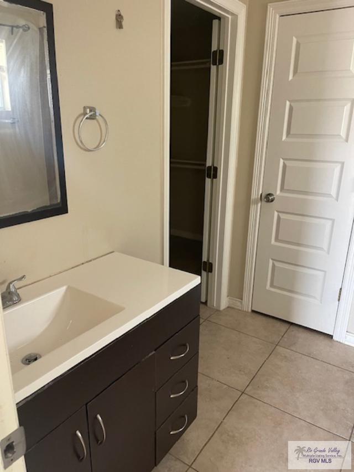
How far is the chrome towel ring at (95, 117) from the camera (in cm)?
145.3
